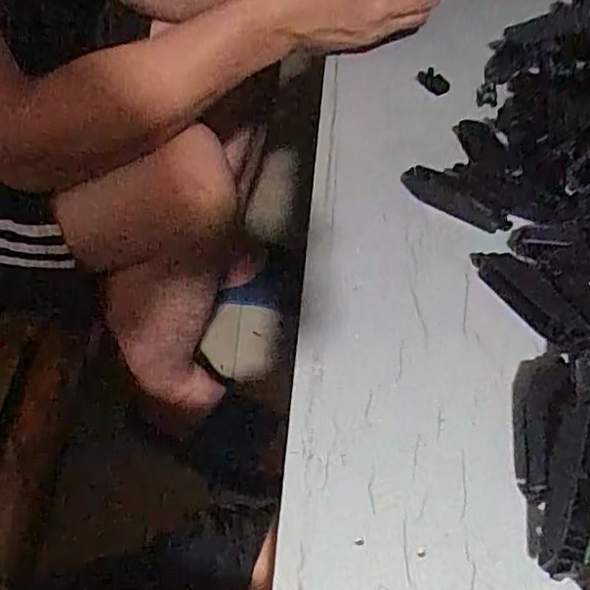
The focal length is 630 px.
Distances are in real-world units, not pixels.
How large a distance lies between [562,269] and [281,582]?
22.0 centimetres

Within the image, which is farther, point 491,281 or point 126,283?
point 126,283

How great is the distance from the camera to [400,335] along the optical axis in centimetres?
34.7

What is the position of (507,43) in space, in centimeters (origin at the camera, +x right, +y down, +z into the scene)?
(17.2, -20.3, 50.8)

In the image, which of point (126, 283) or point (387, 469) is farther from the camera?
point (126, 283)

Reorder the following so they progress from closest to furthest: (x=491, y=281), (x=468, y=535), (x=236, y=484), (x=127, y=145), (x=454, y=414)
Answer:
(x=468, y=535) → (x=454, y=414) → (x=491, y=281) → (x=127, y=145) → (x=236, y=484)

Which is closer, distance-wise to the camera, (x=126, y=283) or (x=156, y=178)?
(x=156, y=178)

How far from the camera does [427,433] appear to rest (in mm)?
308

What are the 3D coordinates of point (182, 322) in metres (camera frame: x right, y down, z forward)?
(-0.121, 0.030, 0.676)

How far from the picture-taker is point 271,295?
1085 millimetres

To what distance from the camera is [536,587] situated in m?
0.255

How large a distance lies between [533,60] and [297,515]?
1.265 ft

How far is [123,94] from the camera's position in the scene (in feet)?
1.839

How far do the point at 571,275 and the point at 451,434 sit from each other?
0.114m

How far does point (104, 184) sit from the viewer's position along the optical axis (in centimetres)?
53.7

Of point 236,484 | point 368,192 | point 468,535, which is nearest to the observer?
point 468,535

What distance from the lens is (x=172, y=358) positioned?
772 mm

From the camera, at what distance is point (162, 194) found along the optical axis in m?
0.557

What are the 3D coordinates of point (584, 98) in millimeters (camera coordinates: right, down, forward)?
(186, -127, 404)

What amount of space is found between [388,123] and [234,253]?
60.2 cm

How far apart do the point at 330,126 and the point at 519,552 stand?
32.3 centimetres

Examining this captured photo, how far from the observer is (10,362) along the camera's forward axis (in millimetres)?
778

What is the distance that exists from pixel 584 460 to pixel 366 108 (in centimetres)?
32.0
